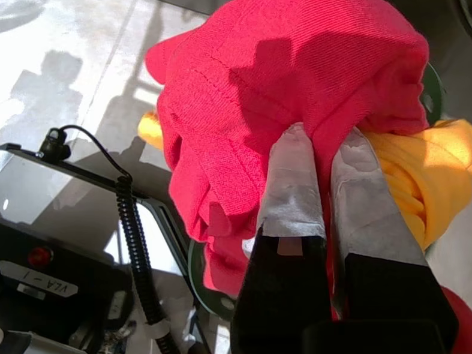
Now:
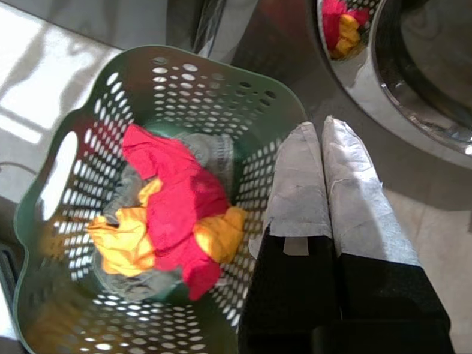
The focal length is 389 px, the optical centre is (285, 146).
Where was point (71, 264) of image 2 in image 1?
hidden
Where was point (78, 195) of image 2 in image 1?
hidden
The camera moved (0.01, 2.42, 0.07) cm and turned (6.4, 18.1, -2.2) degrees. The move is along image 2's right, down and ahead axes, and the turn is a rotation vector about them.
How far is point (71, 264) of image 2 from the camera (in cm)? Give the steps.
Same point in image 1: hidden, so can't triangulate
Depth ≈ 55.4 cm
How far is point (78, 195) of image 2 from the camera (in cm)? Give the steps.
Same point in image 1: hidden, so can't triangulate
Depth ≈ 50.3 cm
